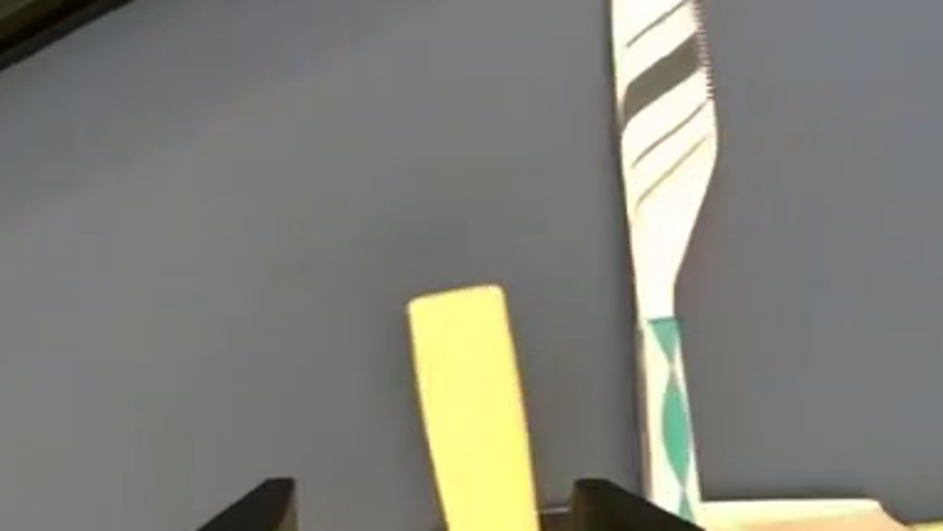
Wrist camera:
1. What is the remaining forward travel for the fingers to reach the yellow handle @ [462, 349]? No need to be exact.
5 centimetres
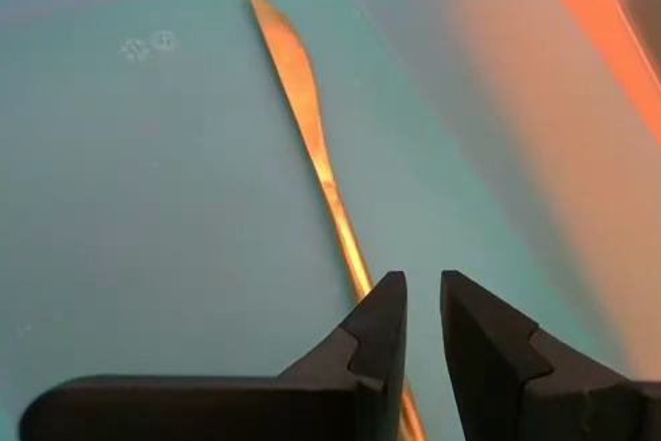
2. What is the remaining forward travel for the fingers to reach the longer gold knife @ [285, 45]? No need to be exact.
8 centimetres
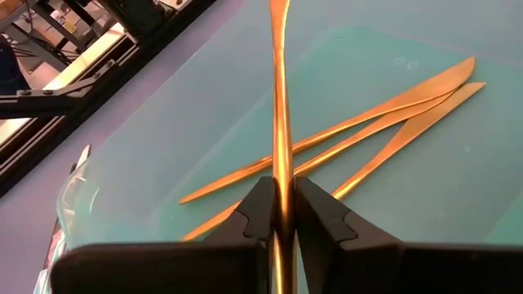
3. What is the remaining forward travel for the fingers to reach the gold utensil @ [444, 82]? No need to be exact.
7 centimetres
